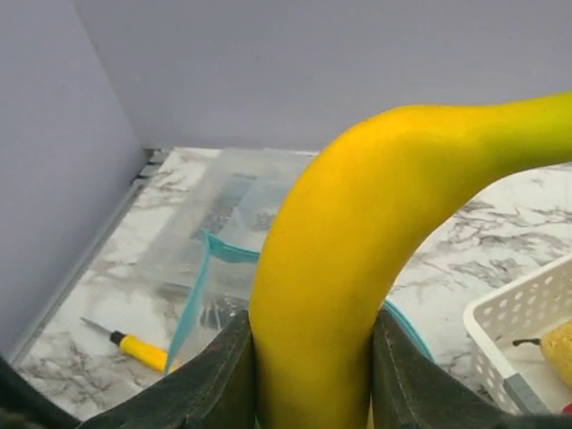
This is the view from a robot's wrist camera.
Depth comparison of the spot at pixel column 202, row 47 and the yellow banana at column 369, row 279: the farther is the spot at pixel column 202, row 47.
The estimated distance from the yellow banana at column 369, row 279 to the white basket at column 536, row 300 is 35.5 cm.
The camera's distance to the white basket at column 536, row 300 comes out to 41.0 cm.
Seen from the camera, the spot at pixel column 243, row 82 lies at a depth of 66.8 cm.
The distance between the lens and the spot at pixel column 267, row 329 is 11.9 cm.
